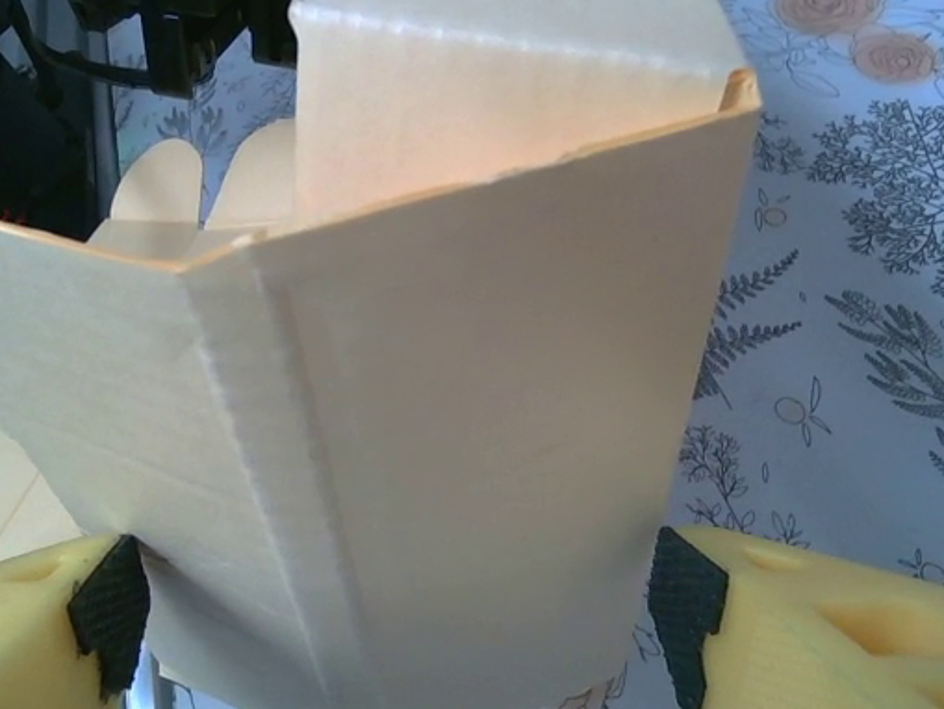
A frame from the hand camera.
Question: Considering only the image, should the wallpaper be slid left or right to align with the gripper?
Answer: Left.

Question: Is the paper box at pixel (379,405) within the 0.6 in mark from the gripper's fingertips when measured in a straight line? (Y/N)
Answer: N.

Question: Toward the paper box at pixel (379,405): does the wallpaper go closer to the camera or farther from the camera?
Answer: Closer.

